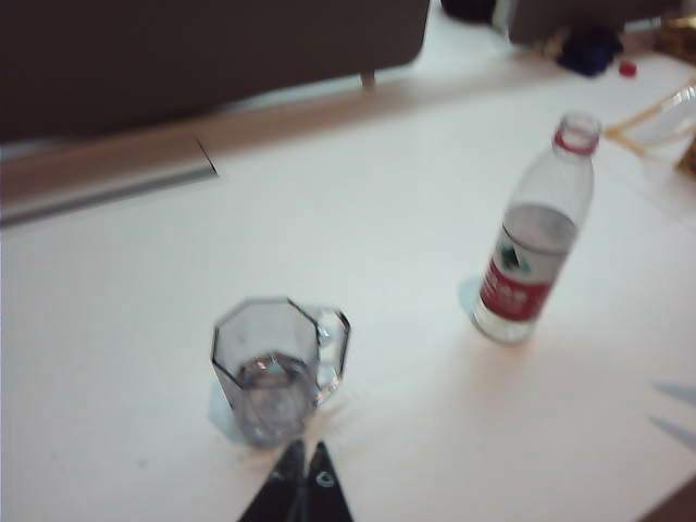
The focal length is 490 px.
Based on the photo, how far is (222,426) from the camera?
1.394ft

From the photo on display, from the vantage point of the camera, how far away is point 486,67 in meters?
0.949

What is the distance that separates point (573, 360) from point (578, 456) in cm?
10.1

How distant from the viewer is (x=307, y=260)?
0.568 m

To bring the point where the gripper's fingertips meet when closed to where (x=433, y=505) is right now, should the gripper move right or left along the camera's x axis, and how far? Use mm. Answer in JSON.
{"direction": "right", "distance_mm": 69}

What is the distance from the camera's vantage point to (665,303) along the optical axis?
55.7cm

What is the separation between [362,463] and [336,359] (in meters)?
0.087

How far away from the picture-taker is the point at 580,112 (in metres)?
0.854

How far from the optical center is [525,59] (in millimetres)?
990

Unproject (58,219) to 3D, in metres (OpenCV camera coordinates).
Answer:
(-0.354, -0.051, 0.587)

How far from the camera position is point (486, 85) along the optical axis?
898 millimetres

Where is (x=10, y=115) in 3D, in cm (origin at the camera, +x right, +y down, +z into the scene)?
(-43.2, -18.3, 61.5)

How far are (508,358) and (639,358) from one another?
13.6 cm

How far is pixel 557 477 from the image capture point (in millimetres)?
412

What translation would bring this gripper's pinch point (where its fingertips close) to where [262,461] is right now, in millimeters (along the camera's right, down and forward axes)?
(-68, 126, 312)

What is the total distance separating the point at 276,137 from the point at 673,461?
0.617m

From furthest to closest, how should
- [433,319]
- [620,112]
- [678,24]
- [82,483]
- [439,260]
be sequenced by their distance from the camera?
[678,24] → [620,112] → [439,260] → [433,319] → [82,483]

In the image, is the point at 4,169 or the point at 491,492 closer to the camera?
the point at 491,492

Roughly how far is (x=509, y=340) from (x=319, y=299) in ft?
0.658

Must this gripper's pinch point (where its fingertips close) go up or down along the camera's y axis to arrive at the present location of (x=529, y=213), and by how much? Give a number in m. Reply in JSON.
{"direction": "up", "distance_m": 0.078}

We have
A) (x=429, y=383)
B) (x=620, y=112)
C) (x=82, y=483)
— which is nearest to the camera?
(x=82, y=483)

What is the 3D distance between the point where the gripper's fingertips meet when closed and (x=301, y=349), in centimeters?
33.1

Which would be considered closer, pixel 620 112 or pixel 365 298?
pixel 365 298

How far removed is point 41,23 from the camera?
1.844 feet

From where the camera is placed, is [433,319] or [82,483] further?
[433,319]

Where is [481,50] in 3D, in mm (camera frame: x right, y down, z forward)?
(251, -429, 1004)

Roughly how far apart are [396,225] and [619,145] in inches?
16.83
